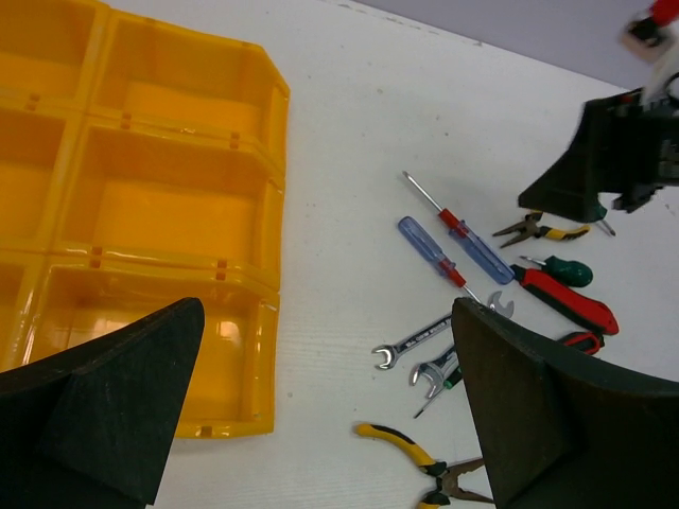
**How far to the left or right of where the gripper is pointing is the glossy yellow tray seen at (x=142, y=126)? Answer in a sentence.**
My estimate is 15.7 cm left.

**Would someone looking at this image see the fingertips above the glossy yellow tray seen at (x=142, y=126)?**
No.

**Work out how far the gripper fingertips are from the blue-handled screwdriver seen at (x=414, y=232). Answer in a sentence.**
That's about 33.8 cm.

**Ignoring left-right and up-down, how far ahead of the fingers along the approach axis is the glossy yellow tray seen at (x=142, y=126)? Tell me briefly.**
21.5 cm more.

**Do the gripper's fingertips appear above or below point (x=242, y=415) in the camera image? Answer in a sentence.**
The gripper's fingertips appear above point (x=242, y=415) in the camera image.

